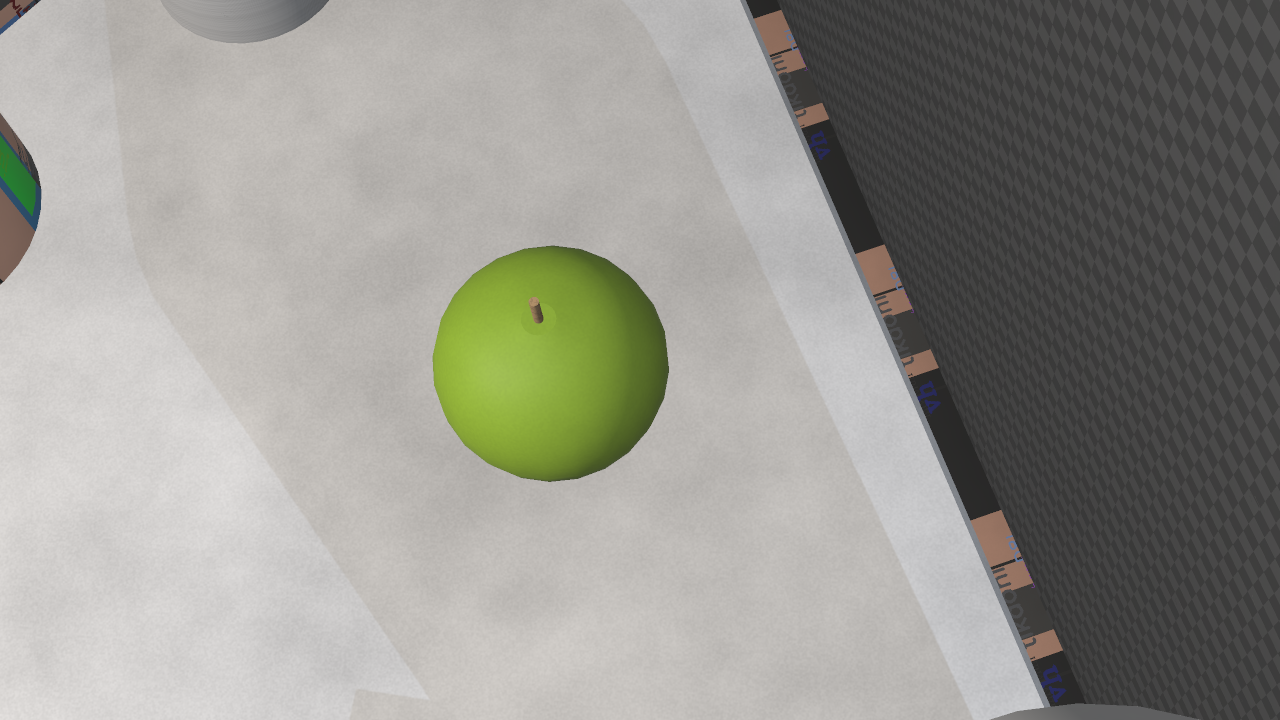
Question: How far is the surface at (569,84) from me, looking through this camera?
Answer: About 55 cm from the camera.

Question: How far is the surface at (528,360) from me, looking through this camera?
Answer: About 46 cm from the camera.

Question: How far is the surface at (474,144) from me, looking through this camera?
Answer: About 54 cm from the camera.

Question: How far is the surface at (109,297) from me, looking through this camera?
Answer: About 53 cm from the camera.

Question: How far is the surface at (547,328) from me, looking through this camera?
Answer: About 46 cm from the camera.

